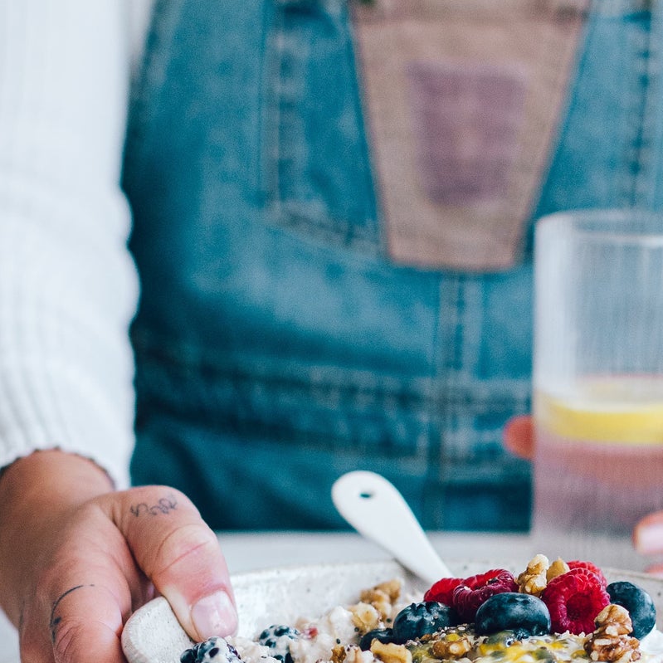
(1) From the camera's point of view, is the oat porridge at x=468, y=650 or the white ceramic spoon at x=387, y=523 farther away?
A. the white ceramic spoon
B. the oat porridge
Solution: A.
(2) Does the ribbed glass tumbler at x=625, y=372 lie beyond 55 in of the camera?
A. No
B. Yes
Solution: A.
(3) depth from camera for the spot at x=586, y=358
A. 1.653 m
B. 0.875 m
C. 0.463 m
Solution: B.
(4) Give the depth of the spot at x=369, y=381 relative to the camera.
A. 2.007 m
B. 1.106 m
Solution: B.
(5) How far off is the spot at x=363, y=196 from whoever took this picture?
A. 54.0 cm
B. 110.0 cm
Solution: B.
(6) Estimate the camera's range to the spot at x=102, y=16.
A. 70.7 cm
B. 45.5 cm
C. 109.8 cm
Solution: C.
